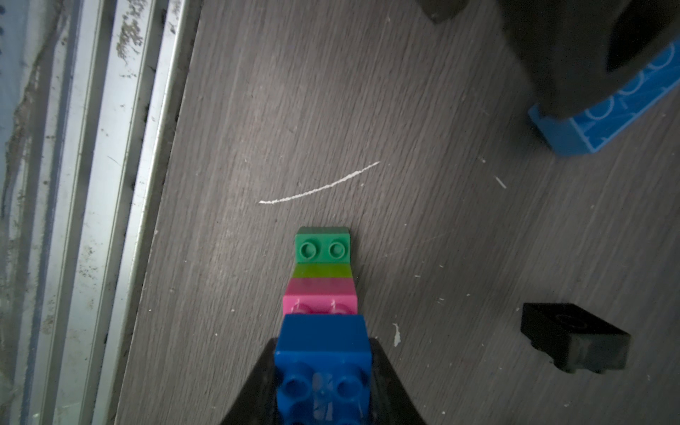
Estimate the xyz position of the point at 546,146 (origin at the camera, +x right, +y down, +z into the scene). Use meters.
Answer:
(0.131, -0.038, 0.141)

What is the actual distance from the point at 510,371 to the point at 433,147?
152 mm

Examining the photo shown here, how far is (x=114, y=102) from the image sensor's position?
0.151 m

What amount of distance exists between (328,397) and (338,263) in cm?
6.2

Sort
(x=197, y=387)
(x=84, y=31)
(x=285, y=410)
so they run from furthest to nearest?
(x=197, y=387) > (x=84, y=31) > (x=285, y=410)

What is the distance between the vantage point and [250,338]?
0.168 metres

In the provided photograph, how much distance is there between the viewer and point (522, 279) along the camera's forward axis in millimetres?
153

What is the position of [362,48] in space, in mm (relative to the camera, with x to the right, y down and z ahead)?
(21, -91, 140)

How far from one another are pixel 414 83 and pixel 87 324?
27.1 cm

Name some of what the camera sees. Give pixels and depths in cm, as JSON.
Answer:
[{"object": "table", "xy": [276, 102], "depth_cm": 14.7}, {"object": "dark blue brick", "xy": [323, 339], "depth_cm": 8.3}]

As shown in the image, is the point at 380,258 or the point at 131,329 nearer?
the point at 380,258

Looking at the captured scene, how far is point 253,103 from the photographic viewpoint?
14.8 centimetres

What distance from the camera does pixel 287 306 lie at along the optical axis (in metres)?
0.103

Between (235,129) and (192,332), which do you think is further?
(192,332)

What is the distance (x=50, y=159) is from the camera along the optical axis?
0.513 feet

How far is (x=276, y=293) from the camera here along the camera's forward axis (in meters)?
0.163

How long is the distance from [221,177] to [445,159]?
0.141 metres

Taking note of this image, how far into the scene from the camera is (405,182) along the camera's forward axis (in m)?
0.148
